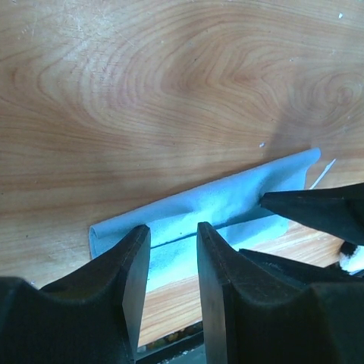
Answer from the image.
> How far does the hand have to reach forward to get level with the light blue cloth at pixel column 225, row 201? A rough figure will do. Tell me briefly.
Roughly 2 centimeters.
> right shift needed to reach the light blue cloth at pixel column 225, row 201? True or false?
true
